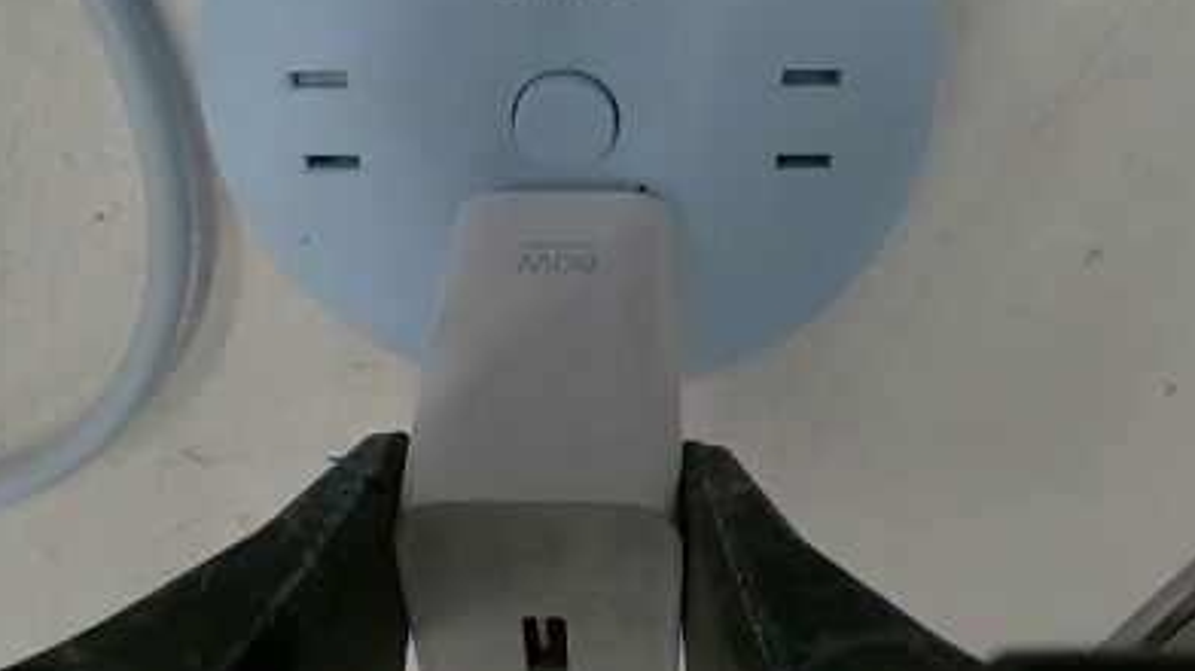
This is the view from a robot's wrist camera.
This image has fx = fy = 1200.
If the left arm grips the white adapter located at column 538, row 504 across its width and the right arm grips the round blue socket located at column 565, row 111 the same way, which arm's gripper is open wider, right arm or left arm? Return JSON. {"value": "left arm"}
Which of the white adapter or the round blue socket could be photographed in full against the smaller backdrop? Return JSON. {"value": "the round blue socket"}
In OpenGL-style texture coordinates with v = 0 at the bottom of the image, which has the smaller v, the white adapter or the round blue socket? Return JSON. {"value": "the white adapter"}
